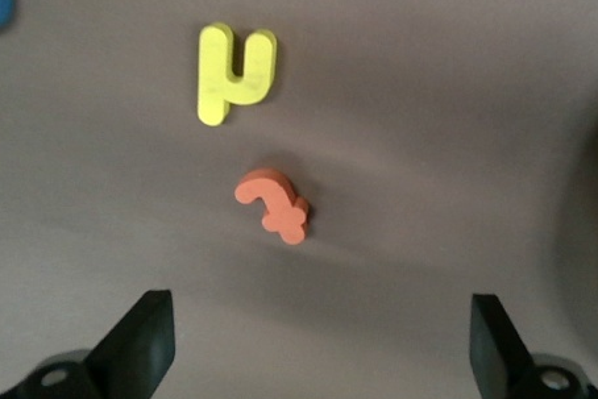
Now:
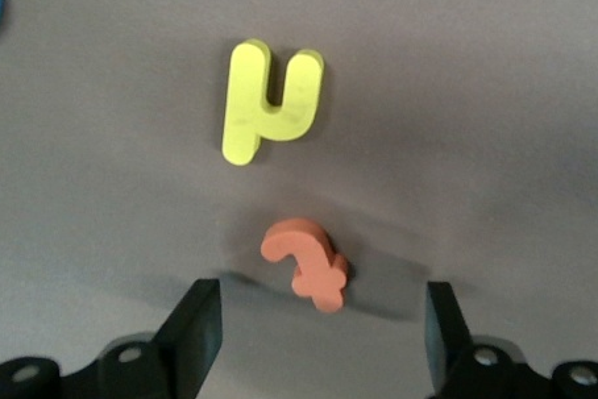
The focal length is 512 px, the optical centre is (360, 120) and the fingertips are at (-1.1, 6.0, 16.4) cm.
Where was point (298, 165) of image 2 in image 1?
[262, 122]
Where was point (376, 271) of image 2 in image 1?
[331, 209]
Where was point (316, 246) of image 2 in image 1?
[280, 190]
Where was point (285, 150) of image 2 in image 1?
[250, 111]
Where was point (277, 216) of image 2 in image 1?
[247, 165]
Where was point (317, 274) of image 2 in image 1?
[281, 213]
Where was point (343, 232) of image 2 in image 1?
[302, 177]
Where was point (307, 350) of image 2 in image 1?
[279, 276]
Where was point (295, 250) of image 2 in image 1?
[263, 194]
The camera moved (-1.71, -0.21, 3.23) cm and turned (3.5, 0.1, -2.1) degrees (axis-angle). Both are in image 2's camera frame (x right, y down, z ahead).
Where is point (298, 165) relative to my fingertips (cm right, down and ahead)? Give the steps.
In image 1: (262, 122)
Lens distortion: small
With the camera's turn undone = (262, 122) rotated by (-3.5, -0.1, 2.1) degrees = (260, 150)
Disparity in x = 260 - 298 = -38 px
Pixels from centre = 260 - 360 = -100 px
Depth = (focal length · move right - pixels from centre · move ahead) / disparity = (512 · (-1.71) - (-100) · 3.23) / (-38) = (-875.52 - (-323)) / (-38) = -552.52 / (-38) = 14.5 cm
Right of the camera = (x - centre x) · depth / focal length = (298 - 360) · 14.5 / 512 = -1.8 cm
Down from the camera = (y - centre y) · depth / focal length = (165 - 120) · 14.5 / 512 = 1.3 cm
From the fingertips = (right, down, depth) - fingertips = (-1.8, 1.3, 14.5) - (-1.1, 6.0, 16.4) = (-0.7, -4.7, -1.9) cm
Between the fingers? no
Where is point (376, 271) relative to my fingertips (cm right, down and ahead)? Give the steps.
In image 1: (331, 209)
Lens distortion: small
With the camera's turn undone = (331, 209) rotated by (-3.5, -0.1, 2.1) degrees = (326, 240)
Disparity in x = 326 - 376 = -50 px
Pixels from centre = 326 - 360 = -34 px
Depth = (focal length · move right - pixels from centre · move ahead) / disparity = (512 · (-1.71) - (-34) · 3.23) / (-50) = (-875.52 - (-109.82)) / (-50) = -765.7 / (-50) = 15.3 cm
Right of the camera = (x - centre x) · depth / focal length = (376 - 360) · 15.3 / 512 = 0.5 cm
Down from the camera = (y - centre y) · depth / focal length = (271 - 120) · 15.3 / 512 = 4.5 cm
From the fingertips = (right, down, depth) - fingertips = (0.5, 4.5, 15.3) - (-1.1, 6.0, 16.4) = (1.6, -1.5, -1.1) cm
Between the fingers? maybe
